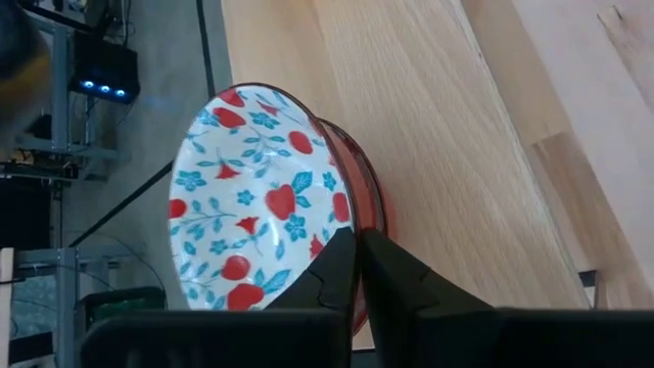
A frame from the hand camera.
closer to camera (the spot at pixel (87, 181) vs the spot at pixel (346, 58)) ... the spot at pixel (346, 58)
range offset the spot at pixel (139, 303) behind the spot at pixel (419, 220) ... 7 ft
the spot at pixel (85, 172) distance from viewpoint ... 10 ft
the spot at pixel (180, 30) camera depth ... 8 ft
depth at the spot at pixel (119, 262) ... 9 ft
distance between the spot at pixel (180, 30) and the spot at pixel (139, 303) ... 7 ft
